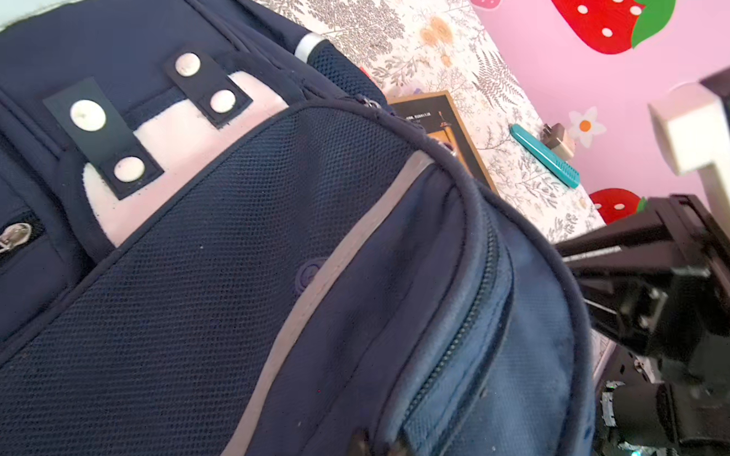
Q1. Which one's further back, the surface at (526, 342) or the surface at (202, 449)?
A) the surface at (202, 449) B) the surface at (526, 342)
A1. A

Q2. What's the spatial distance between the surface at (310, 341) and the surface at (131, 101)?
A) 37.7 centimeters B) 18.1 centimeters
A2. B

Q3. Let me know the depth of the surface at (310, 341).
A) 12.4 centimeters B) 19.1 centimeters
A3. A

